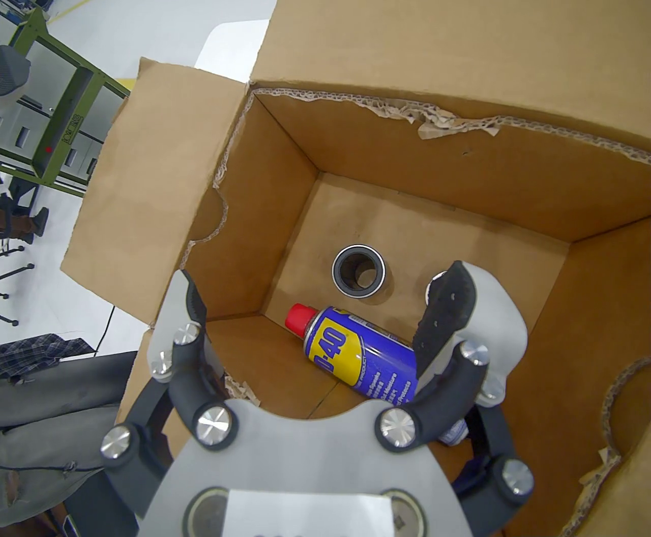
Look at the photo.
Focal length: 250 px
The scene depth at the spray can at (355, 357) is 22.5 cm.
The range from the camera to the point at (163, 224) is 20.7 cm.
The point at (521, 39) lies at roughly 11.3 cm from the camera.
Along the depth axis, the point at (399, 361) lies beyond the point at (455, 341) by 14.5 cm.
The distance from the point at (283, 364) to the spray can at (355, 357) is 7.1 cm.
